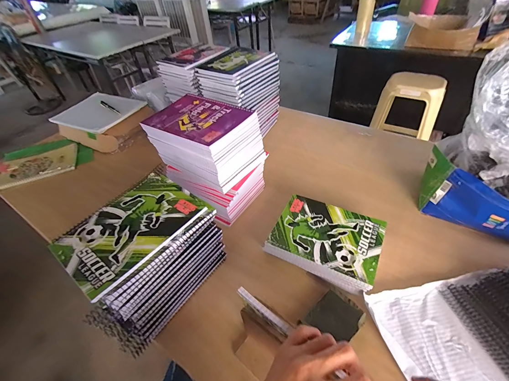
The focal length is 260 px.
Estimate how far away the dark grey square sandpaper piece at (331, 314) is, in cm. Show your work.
Edge pixels: (315, 304), (355, 335)
Actual span ≈ 8.7 cm
Span in pixels = √((355 - 315)² + (335 - 304)²) = 51 px
Distance from the camera = focal length · actual span / span in pixels = 260 · 8.7 / 51 = 44.4 cm
